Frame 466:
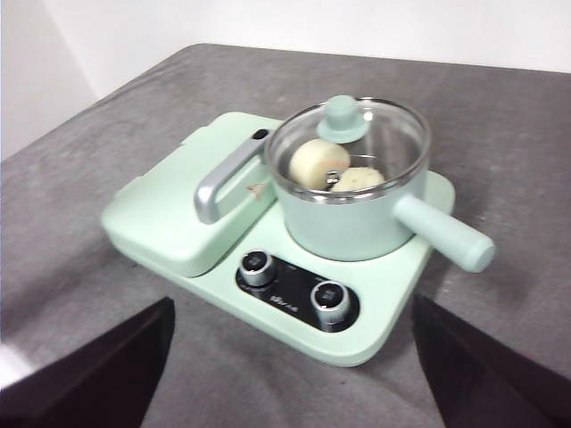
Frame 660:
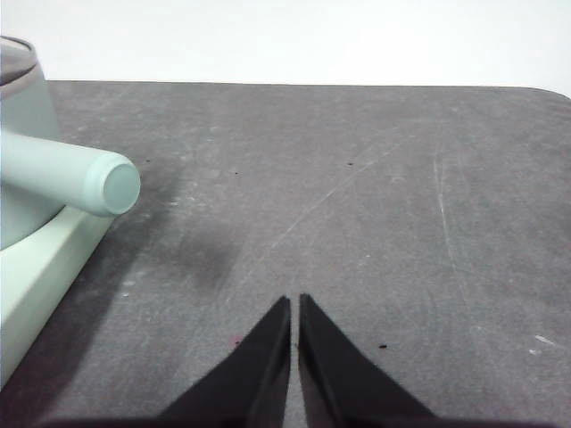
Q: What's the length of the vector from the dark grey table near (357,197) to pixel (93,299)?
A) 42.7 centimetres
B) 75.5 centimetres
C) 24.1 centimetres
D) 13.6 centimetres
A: C)
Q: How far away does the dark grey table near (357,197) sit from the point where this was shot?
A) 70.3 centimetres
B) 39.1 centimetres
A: B)
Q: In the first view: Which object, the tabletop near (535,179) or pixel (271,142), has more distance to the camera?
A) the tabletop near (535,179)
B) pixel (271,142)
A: A)
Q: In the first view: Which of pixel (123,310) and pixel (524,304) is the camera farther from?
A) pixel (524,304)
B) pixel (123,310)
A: B)
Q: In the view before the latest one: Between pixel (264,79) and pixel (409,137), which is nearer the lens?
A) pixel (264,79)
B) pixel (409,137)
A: B)
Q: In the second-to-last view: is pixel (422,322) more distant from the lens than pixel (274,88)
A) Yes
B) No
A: B)
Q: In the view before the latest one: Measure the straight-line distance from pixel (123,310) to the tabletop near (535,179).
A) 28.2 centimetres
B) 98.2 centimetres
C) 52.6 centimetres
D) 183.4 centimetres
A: C)
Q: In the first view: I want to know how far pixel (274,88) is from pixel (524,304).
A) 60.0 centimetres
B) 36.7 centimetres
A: A)
